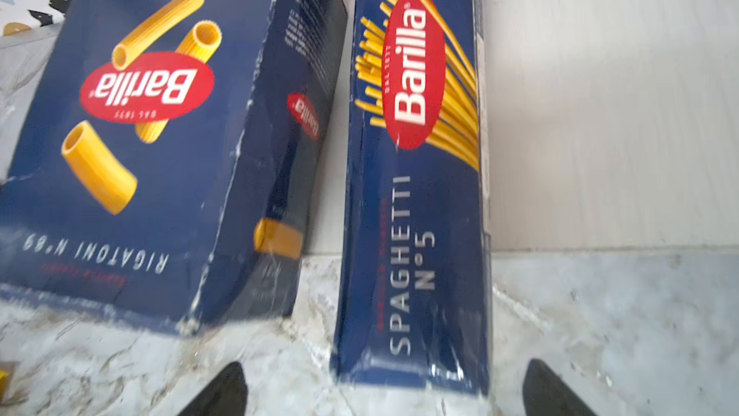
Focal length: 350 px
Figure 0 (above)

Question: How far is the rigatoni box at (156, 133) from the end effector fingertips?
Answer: Around 146 mm.

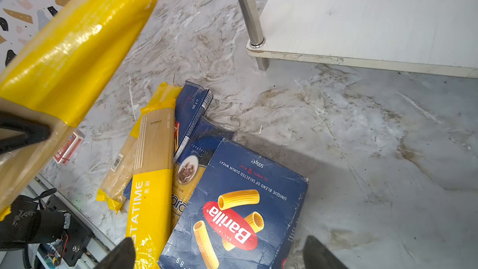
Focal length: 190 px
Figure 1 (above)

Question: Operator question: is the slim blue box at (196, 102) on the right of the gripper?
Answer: No.

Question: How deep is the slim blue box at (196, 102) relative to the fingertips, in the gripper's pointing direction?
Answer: Around 342 mm.

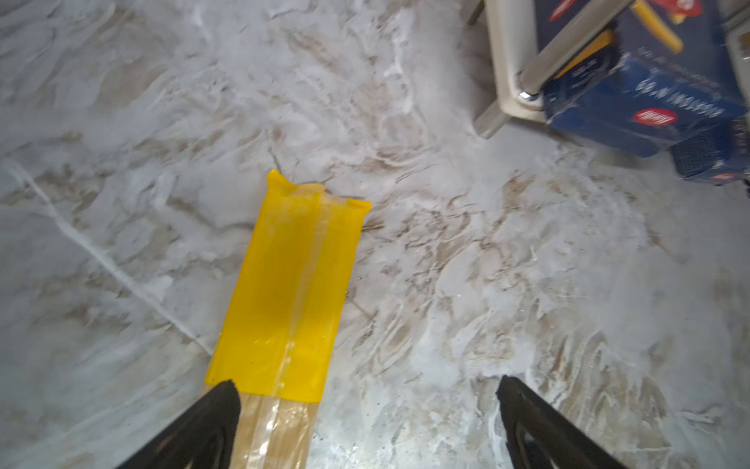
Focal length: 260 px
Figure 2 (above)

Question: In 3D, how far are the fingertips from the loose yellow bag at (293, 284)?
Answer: Around 124 mm.

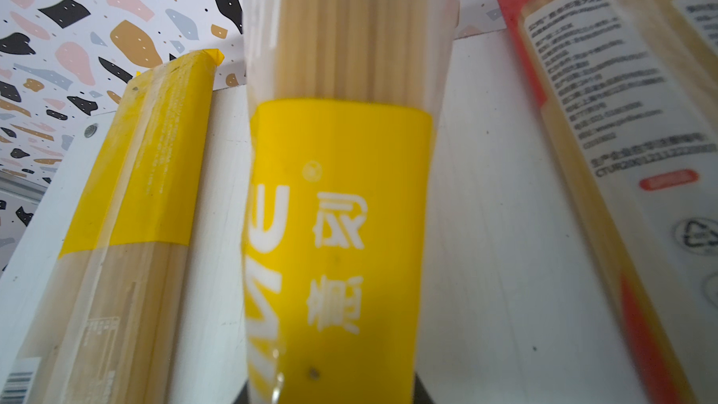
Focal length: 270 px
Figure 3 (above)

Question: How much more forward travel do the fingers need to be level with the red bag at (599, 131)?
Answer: Around 42 mm.

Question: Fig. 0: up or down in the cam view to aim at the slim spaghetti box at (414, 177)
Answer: Up.

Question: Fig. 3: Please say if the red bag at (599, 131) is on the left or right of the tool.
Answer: Right.

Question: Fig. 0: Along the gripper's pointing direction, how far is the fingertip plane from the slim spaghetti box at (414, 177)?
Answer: Around 78 mm.

